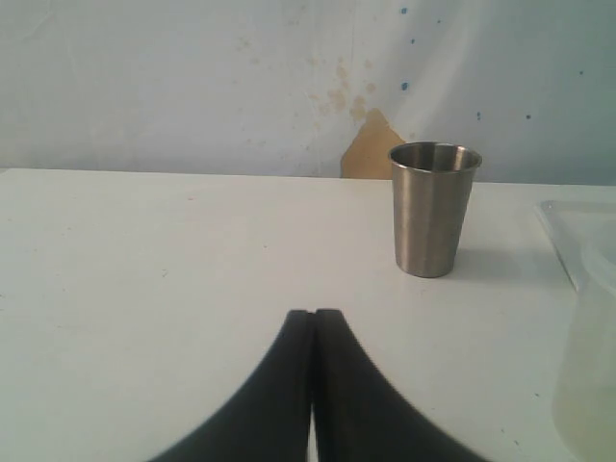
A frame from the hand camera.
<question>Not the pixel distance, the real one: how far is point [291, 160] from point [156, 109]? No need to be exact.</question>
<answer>22 cm</answer>
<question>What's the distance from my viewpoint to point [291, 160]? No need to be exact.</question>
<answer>75 cm</answer>
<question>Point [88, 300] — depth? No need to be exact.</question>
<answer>44 cm</answer>
